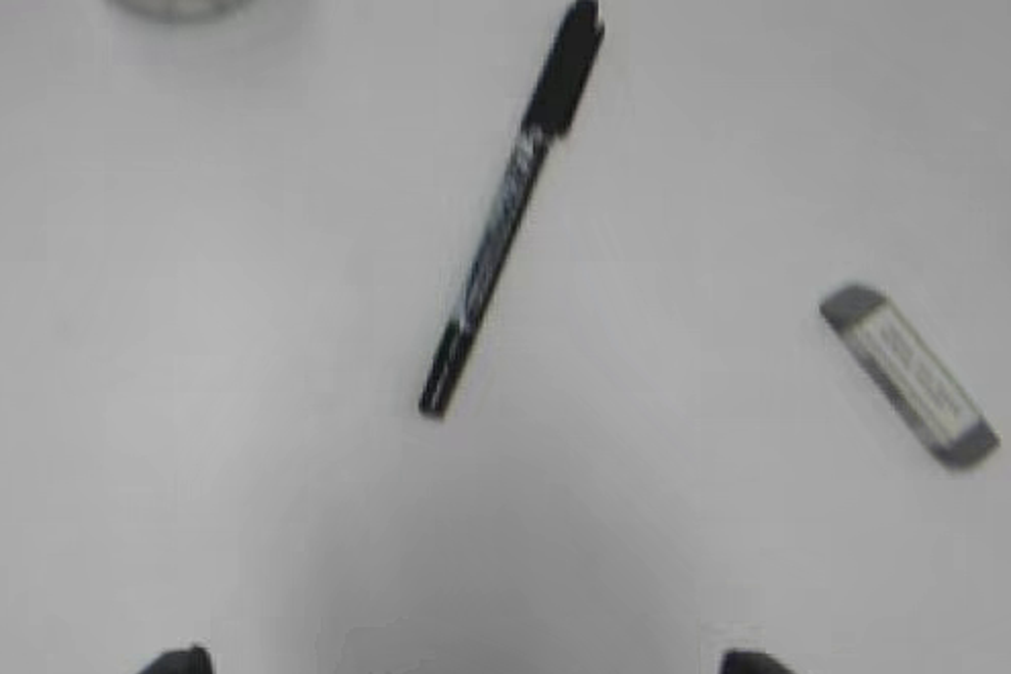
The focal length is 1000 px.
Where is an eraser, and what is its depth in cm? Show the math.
Position in the image: (909, 372)
Opposite edges: (840, 288), (979, 462)
Span in pixels = √((979 - 840)² + (462 - 288)²) = 223 px
Actual span ≈ 6.5 cm
Distance from the camera = focal length × actual span / span in pixels = 1000 × 6.5 / 223 = 29.1 cm
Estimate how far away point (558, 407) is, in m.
0.30
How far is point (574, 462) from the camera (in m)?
0.30
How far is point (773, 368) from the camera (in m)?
0.30
